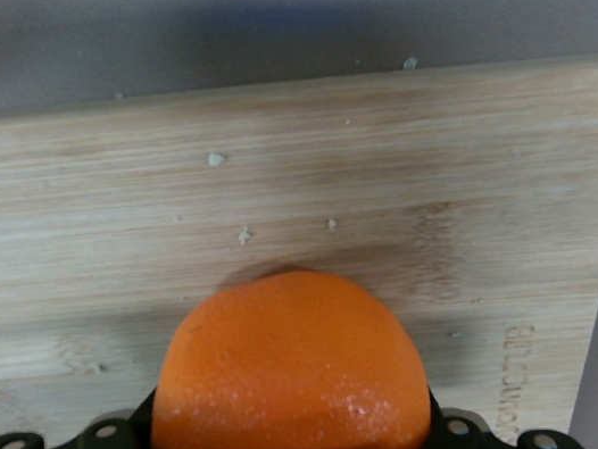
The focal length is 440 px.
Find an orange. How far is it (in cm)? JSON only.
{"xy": [293, 376], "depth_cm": 10.0}
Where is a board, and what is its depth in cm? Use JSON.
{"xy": [458, 189], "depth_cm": 12.4}
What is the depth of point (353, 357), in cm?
10.5
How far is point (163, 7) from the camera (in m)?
0.114
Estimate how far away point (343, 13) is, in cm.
11.6
